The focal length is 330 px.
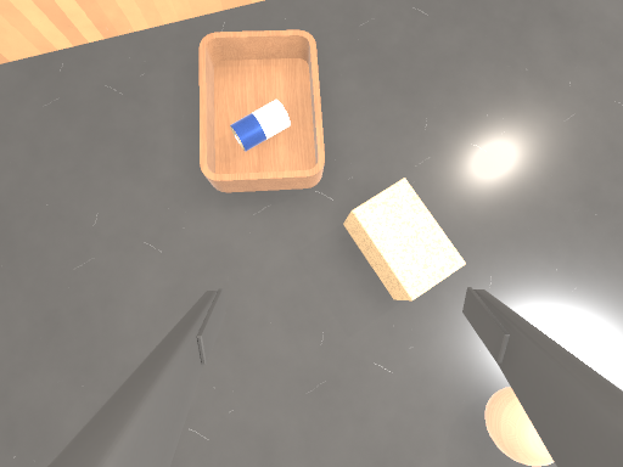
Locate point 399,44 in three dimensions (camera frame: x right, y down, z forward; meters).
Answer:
(0.114, -0.244, 0.432)

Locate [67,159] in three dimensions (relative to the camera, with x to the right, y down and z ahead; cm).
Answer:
(-28.2, -8.5, 38.7)

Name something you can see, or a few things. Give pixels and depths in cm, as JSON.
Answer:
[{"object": "box", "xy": [403, 242], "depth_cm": 32.0}, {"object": "battery", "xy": [261, 124], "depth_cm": 36.7}, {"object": "tray", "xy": [247, 86], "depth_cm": 41.0}, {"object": "ball", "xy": [515, 429], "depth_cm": 29.9}]

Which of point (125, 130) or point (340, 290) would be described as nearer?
point (340, 290)

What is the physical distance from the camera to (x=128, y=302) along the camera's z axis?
0.361 metres

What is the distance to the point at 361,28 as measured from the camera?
1.425 ft

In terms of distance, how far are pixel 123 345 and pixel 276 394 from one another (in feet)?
0.557

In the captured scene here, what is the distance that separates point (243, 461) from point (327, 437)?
0.288 feet

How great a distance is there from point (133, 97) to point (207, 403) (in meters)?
0.361

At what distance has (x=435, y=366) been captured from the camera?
361 millimetres

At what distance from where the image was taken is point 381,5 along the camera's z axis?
44.2 centimetres

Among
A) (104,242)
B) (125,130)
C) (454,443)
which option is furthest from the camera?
(125,130)

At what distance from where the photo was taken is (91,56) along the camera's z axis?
1.353 ft

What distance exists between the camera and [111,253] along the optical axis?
37.0 centimetres

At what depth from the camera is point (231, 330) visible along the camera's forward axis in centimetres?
36.0

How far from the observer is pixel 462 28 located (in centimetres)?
44.0

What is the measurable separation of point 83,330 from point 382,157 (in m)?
0.384

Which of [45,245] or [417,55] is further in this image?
[417,55]
